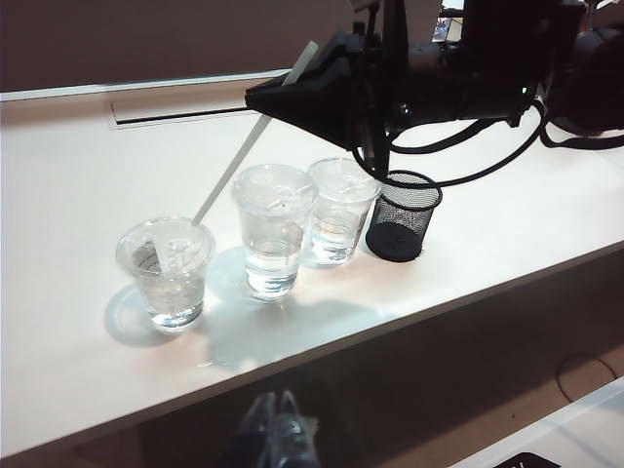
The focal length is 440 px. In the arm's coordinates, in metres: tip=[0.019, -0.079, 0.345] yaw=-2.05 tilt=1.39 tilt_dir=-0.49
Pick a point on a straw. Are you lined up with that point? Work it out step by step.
Straw: at (304, 58)
Spot straight below the gripper: below the picture
Error right in the picture ~ -0.005 m
Error up in the picture ~ 0.281 m
Picture right, in the arm's axes = (cos(yaw), sin(yaw)) = (cos(-2.05), sin(-2.05)) = (-0.461, -0.887)
Picture up, in the arm's axes = (-sin(yaw), cos(yaw)) = (0.887, -0.461)
Move = error right * picture right + error up * picture up = -0.005 * (-0.461, -0.887) + 0.281 * (0.887, -0.461) = (0.252, -0.125) m
New position = tip + move = (0.019, -0.079) + (0.252, -0.125) = (0.271, -0.204) m
Length of the move = sqrt(0.252**2 + (-0.125)**2) = 0.281 m
Lined up (within 0.02 m)? 0.281 >= 0.02, so no
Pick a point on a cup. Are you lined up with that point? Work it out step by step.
Cup: at (166, 253)
Spot straight below the gripper: below the picture
Error right in the picture ~ -0.141 m
Error up in the picture ~ 0.294 m
Picture right, in the arm's axes = (cos(yaw), sin(yaw)) = (cos(-2.05), sin(-2.05)) = (-0.461, -0.887)
Picture up, in the arm's axes = (-sin(yaw), cos(yaw)) = (0.887, -0.461)
Move = error right * picture right + error up * picture up = -0.141 * (-0.461, -0.887) + 0.294 * (0.887, -0.461) = (0.326, -0.010) m
New position = tip + move = (0.019, -0.079) + (0.326, -0.010) = (0.345, -0.089) m
Length of the move = sqrt(0.326**2 + (-0.010)**2) = 0.326 m
Lined up (within 0.02 m)? 0.326 >= 0.02, so no
